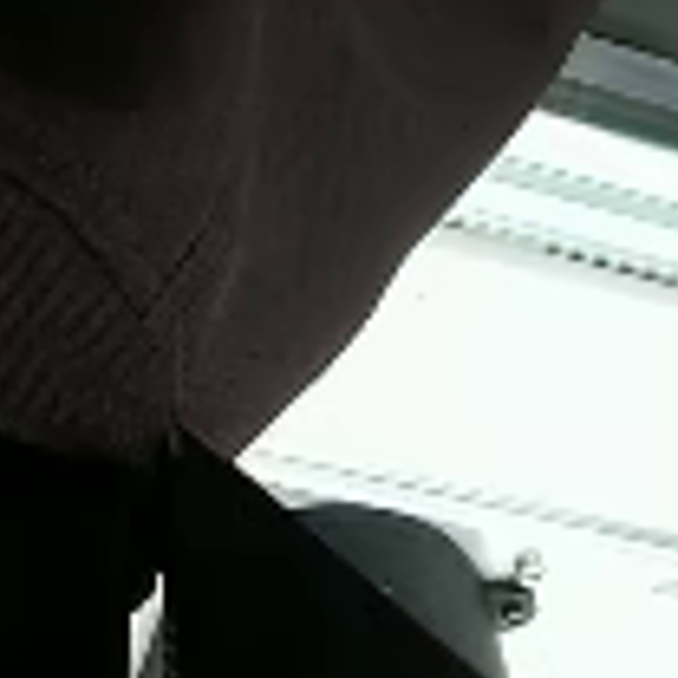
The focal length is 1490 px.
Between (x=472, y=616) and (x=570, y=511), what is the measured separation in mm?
48

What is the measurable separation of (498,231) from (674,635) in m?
0.17

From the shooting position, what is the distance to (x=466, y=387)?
1.479 ft

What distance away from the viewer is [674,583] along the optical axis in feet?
1.65

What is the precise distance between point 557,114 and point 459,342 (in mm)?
75

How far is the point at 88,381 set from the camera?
10.3 cm

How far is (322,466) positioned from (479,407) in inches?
1.99

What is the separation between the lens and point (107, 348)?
0.340 ft

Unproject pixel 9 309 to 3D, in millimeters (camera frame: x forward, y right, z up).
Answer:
(100, -22, 2)

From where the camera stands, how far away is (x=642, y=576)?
1.644ft

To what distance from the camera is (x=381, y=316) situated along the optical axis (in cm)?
43.4

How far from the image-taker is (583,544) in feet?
1.61

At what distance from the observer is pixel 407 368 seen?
44.5cm

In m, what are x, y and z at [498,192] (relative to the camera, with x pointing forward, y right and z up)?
(0.413, 0.043, 0.040)

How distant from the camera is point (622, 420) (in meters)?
0.46

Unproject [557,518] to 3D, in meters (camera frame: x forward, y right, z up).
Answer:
(0.484, 0.068, -0.056)
